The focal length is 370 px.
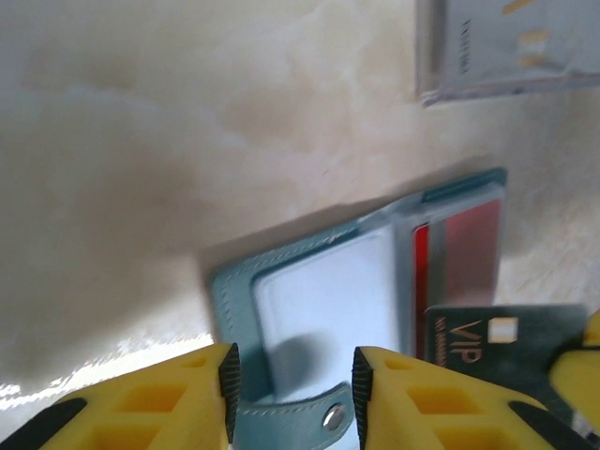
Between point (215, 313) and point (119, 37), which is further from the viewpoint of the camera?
point (215, 313)

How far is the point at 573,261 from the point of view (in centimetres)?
29.5

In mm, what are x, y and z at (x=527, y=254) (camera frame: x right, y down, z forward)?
(155, 17, 242)

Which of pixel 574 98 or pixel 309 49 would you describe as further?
pixel 574 98

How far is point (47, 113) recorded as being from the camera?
8.2cm

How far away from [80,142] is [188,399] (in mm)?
64

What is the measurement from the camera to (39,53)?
7.9 centimetres

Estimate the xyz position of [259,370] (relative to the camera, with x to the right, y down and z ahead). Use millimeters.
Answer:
(-12, 48, 123)

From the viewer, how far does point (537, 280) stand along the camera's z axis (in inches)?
10.33

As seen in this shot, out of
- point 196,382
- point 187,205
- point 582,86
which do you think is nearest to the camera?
point 196,382

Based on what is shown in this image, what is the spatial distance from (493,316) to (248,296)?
0.10 m

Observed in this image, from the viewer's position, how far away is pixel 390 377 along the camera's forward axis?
0.07 meters

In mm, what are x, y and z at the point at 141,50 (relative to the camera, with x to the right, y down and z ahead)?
(-37, -44, 90)

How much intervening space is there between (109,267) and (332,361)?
8.7 centimetres

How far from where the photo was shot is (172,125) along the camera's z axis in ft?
0.32

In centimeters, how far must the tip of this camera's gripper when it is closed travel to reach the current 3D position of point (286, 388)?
4.2

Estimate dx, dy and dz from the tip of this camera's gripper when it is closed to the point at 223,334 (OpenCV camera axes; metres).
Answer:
(-0.023, -0.001, 0.023)

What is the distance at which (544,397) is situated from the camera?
139 mm

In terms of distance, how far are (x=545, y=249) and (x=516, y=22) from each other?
7.21 inches

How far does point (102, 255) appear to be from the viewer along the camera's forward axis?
0.10 m

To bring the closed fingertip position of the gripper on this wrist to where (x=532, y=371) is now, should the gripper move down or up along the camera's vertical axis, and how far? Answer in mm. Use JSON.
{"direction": "down", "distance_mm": 21}

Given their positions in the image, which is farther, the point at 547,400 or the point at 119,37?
the point at 547,400

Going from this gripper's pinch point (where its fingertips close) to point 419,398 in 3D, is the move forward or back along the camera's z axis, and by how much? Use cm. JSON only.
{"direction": "back", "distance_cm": 2.4}

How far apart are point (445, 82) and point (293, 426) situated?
0.445 ft

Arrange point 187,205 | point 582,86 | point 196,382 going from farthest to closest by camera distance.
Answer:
point 582,86 → point 187,205 → point 196,382

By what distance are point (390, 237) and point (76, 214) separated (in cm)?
10.5

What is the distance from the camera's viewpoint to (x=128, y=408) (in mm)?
66
